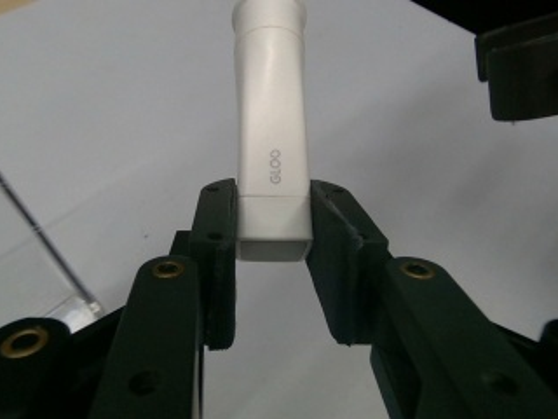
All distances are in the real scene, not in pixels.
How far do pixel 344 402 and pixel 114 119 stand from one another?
8.65 inches

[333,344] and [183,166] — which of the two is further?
[183,166]

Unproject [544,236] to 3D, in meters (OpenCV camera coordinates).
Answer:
(0.165, 0.017, 0.249)

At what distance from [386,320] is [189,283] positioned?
0.121ft

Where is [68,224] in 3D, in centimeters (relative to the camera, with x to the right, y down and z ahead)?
(-11.9, 0.8, 20.5)

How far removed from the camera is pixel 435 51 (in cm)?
34.1

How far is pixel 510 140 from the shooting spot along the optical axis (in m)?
0.293

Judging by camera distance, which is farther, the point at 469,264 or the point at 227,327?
the point at 469,264

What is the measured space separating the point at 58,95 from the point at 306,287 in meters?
0.214

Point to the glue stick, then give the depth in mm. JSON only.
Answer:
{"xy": [274, 130], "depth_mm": 100}

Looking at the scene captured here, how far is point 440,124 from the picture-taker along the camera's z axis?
0.955 ft

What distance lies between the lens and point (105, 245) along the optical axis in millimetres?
201

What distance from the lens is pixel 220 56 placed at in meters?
0.298

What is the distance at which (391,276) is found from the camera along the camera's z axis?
0.069m

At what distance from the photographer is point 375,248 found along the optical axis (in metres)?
0.074

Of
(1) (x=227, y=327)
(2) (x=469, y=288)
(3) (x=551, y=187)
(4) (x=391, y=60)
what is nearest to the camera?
(1) (x=227, y=327)

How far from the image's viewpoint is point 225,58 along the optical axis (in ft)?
0.978

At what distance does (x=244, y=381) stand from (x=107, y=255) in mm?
98
